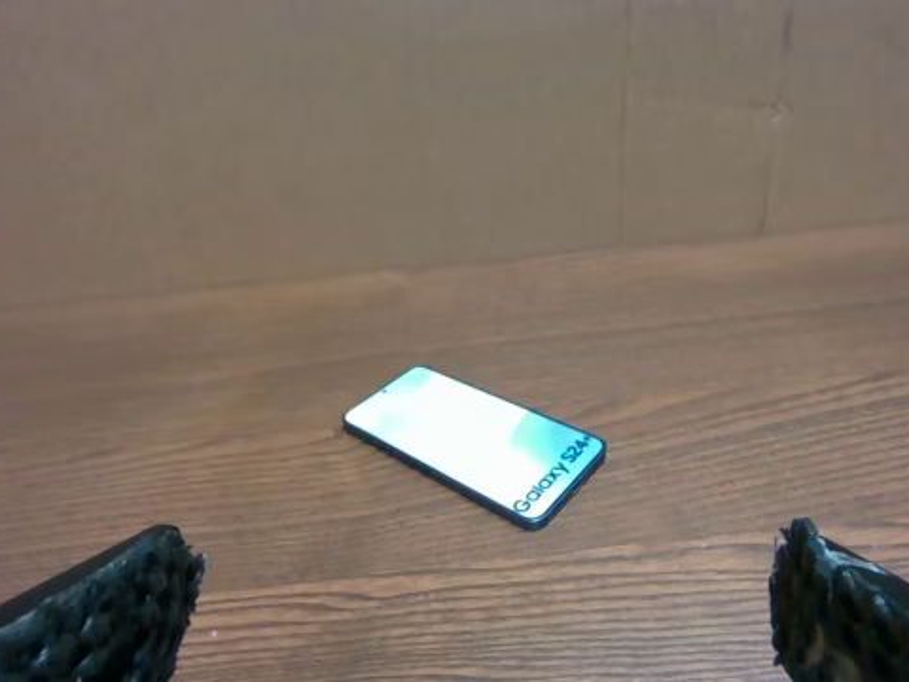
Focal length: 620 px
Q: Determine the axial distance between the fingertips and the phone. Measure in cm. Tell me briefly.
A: 22 cm more.
